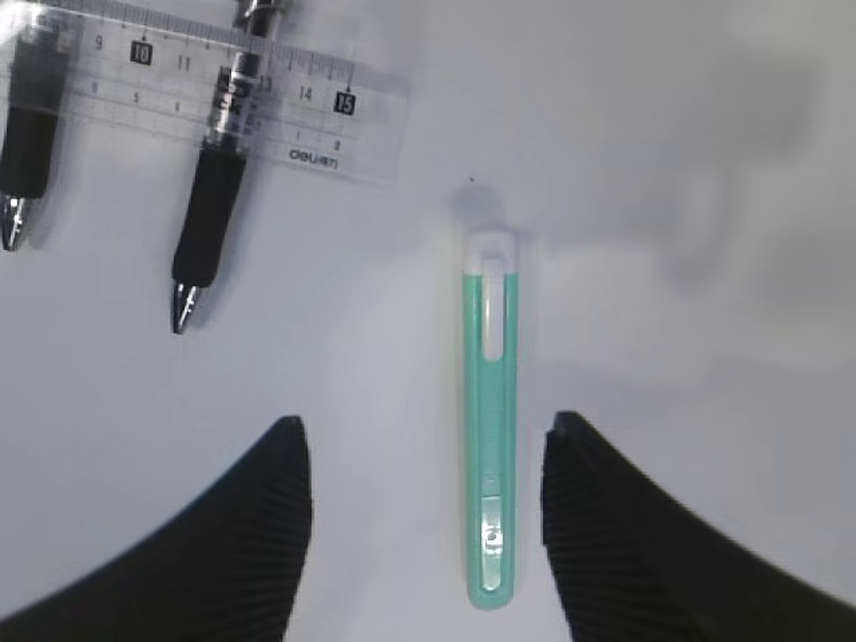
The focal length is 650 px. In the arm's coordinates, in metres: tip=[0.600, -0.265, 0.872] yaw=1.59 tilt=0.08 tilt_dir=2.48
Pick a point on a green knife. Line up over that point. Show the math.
Green knife: pixel (490, 427)
Spot straight below the gripper: (406, 288)
Error right in the picture ≈ 0.023 m
Error up in the picture ≈ -0.040 m
Picture right, in the arm's axes = (cos(yaw), sin(yaw)) = (cos(1.59), sin(1.59)) = (-0.019, 1.000)
Picture up, in the arm's axes = (-sin(yaw), cos(yaw)) = (-1.000, -0.019)
Move = error right × picture right + error up × picture up = 0.023 × (-0.019, 1.000) + (-0.040) × (-1.000, -0.019) = (0.040, 0.024) m
Goal = tip + move = (0.600, -0.265) + (0.040, 0.024) = (0.640, -0.241) m
Length of the move = √(0.040² + 0.024²) = 0.047 m
Lined up already (within 0.02 m)? 0.047 ≥ 0.02, so no
